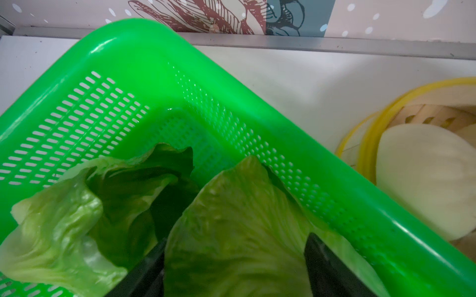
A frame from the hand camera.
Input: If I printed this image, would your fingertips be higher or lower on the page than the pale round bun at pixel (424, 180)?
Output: lower
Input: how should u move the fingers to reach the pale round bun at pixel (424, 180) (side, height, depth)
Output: 4.5in right / 1.0in up / 0.9in forward
